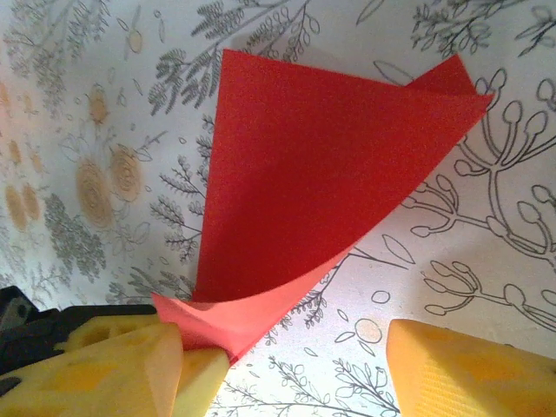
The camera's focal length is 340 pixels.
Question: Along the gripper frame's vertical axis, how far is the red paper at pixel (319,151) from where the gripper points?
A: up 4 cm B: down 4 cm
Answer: A

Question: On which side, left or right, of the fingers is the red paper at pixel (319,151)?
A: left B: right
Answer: B

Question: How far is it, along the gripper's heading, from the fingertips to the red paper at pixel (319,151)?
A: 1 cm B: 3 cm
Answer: B

